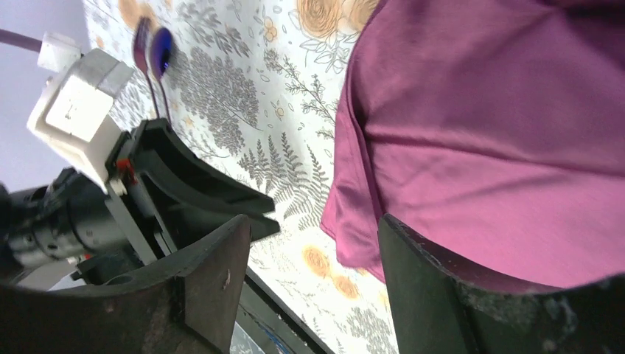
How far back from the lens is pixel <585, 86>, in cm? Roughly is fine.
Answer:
Roughly 15 centimeters.
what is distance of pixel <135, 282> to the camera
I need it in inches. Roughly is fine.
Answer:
Roughly 3 inches from the viewpoint.
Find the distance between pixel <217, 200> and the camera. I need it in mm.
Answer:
It's roughly 235 millimeters from the lens.
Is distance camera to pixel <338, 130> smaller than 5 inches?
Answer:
no
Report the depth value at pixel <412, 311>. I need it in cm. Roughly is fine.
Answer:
I'd say 10 centimeters.
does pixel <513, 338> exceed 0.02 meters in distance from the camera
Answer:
yes
